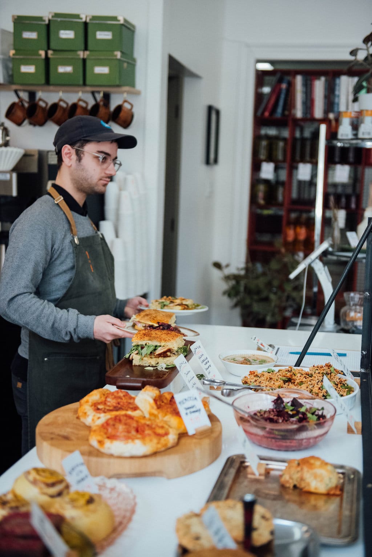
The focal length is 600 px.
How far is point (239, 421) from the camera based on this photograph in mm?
1370

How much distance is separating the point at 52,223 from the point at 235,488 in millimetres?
1312

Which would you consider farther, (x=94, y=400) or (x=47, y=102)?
(x=47, y=102)

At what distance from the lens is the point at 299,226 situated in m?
5.89

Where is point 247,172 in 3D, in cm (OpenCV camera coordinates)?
(59, -101, 572)

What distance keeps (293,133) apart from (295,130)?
5.4 inches

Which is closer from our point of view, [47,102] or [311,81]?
[47,102]

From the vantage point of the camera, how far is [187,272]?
17.3 feet

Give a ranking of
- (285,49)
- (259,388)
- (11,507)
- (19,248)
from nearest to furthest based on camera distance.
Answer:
1. (11,507)
2. (259,388)
3. (19,248)
4. (285,49)

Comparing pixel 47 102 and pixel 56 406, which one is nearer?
pixel 56 406

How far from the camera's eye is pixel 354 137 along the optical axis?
336 cm

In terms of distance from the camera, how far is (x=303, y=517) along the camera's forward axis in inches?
41.8

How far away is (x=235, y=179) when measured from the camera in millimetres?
5699

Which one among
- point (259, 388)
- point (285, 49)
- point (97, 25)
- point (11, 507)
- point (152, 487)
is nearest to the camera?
point (11, 507)

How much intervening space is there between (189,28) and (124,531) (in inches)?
163

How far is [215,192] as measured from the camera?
5.75 metres

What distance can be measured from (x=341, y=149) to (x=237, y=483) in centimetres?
508

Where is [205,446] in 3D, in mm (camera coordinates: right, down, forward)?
(41, 361, 1284)

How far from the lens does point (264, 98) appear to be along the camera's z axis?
232 inches

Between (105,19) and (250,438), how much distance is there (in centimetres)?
289

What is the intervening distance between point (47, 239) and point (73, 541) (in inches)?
56.3

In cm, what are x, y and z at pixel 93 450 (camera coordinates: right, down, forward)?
(-19, 35, 123)

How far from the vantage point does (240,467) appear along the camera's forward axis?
126 cm
